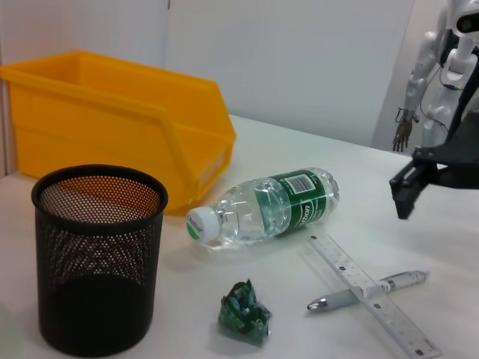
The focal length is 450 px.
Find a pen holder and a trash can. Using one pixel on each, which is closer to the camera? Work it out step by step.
Pen holder: pixel (98, 262), depth ≈ 26.9 cm
Trash can: pixel (113, 112), depth ≈ 42.6 cm
Depths: 26.9 < 42.6
Answer: pen holder
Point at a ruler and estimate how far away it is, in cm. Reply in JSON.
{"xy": [368, 298], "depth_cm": 39.1}
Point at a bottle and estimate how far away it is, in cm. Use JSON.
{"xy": [266, 206], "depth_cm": 42.7}
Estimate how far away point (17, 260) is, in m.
0.375
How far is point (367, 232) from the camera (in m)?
0.505
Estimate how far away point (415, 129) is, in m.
2.275
